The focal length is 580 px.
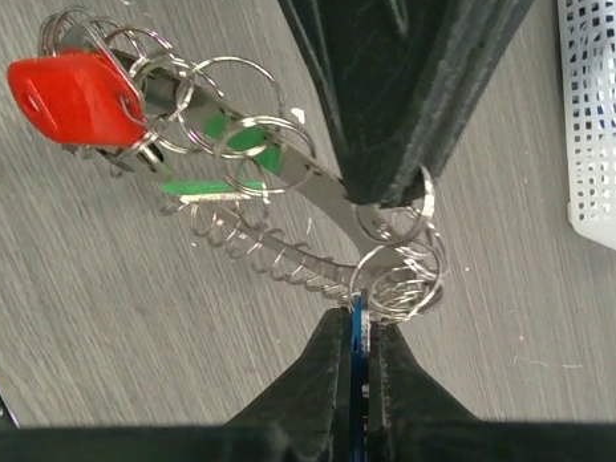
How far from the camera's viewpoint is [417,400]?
0.09 m

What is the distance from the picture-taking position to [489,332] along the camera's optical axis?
430mm

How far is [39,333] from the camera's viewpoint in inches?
11.02

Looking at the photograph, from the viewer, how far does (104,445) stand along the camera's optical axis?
0.115 ft

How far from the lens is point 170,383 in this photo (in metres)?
0.31

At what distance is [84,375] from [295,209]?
5.54 inches

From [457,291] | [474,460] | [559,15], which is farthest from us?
[559,15]

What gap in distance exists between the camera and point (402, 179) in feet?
0.40

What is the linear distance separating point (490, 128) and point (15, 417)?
34.6 centimetres

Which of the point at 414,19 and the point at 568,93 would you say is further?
the point at 568,93

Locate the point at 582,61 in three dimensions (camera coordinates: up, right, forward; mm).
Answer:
(129, 208, 420)

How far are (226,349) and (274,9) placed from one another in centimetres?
19.2

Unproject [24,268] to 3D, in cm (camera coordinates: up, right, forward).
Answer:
(-1.8, -12.8, 27.6)

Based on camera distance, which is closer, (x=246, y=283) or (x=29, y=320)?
(x=29, y=320)

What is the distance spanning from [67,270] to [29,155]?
0.179 feet

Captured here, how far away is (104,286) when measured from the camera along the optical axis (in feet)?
0.96

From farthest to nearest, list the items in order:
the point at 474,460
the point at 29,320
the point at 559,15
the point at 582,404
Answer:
the point at 582,404
the point at 559,15
the point at 29,320
the point at 474,460

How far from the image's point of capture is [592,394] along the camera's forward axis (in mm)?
502

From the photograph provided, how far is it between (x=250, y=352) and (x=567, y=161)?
0.31m

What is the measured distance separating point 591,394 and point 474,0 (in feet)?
1.65

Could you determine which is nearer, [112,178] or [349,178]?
[349,178]

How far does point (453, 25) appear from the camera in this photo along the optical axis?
0.10 metres

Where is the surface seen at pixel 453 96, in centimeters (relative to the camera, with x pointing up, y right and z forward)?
(2.7, 3.0, 11.6)
